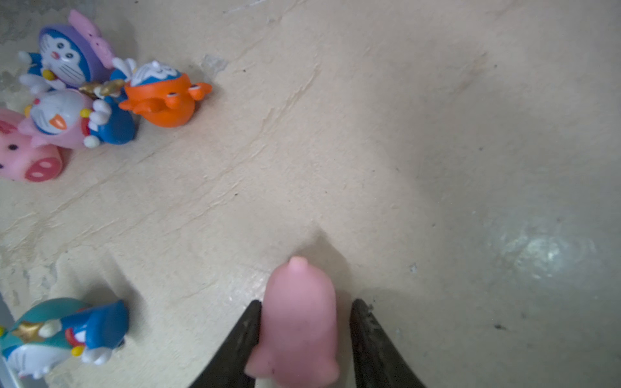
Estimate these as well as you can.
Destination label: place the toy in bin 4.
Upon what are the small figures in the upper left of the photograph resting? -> The small figures are resting on a pale, scuffed surface.
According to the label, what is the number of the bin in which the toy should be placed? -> Bin 4
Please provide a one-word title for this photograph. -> Toys
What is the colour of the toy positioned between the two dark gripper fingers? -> The toy between the gripper fingers is pink.
What distance is the pig at column 299, row 329 from the camera at? Report lengths in millimeters. Answer in JSON. -> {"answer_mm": 80}
